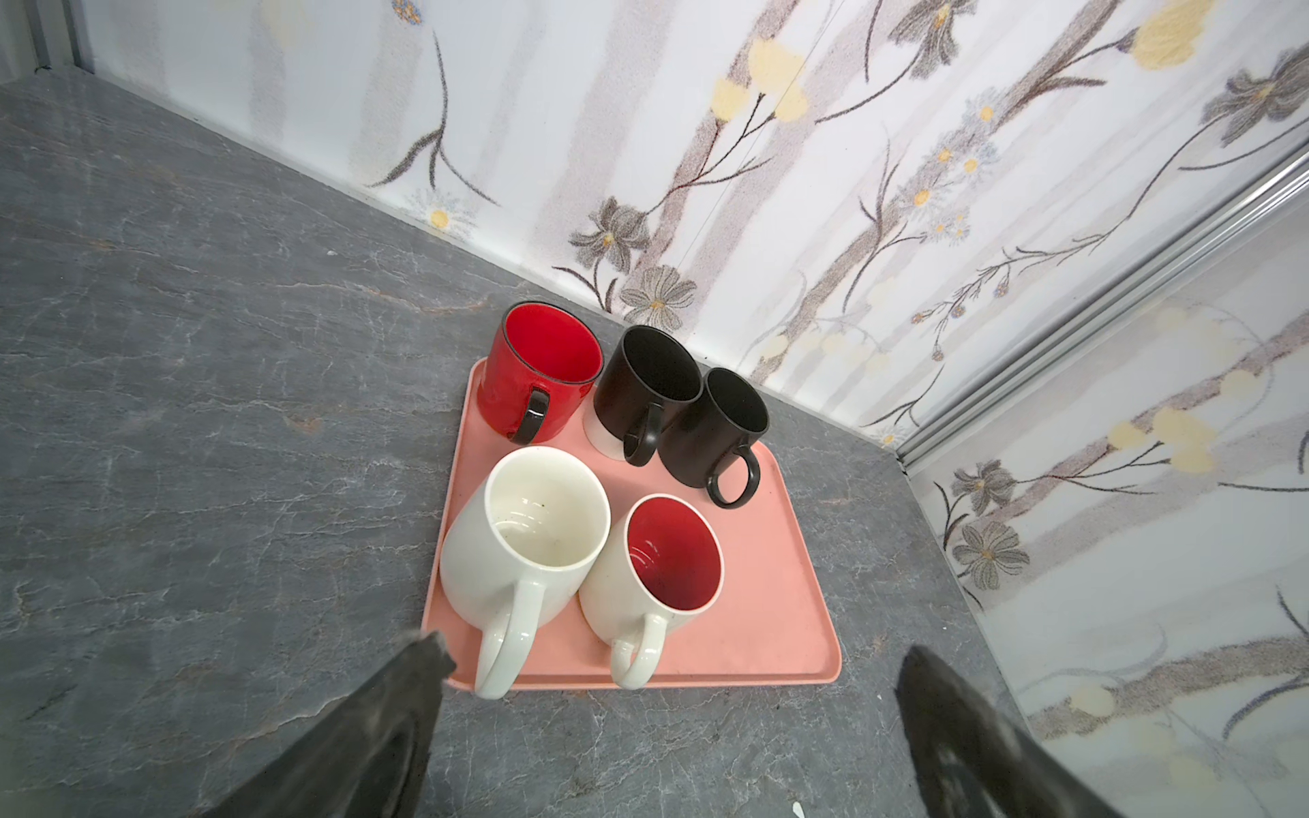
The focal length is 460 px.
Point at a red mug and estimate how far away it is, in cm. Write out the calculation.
Location: (547, 356)
Opposite edges: (503, 435), (568, 313)
Size in pixels = √((568 − 503)² + (435 − 313)²) = 138 px
Physical size ≈ 11.5 cm
Depth = focal length × physical size ÷ size in pixels = 460 × 11.5 ÷ 138 = 38.3 cm
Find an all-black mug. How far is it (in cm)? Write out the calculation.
Location: (711, 435)
Opposite edges: (691, 486), (759, 396)
Size in pixels = √((759 − 691)² + (486 − 396)²) = 113 px
Physical size ≈ 11.5 cm
Depth = focal length × physical size ÷ size in pixels = 460 × 11.5 ÷ 113 = 46.8 cm
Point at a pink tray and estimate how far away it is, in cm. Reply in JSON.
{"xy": [765, 637], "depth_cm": 42.4}
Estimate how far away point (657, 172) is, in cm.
54.1
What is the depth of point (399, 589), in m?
0.290
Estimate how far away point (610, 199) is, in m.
0.555
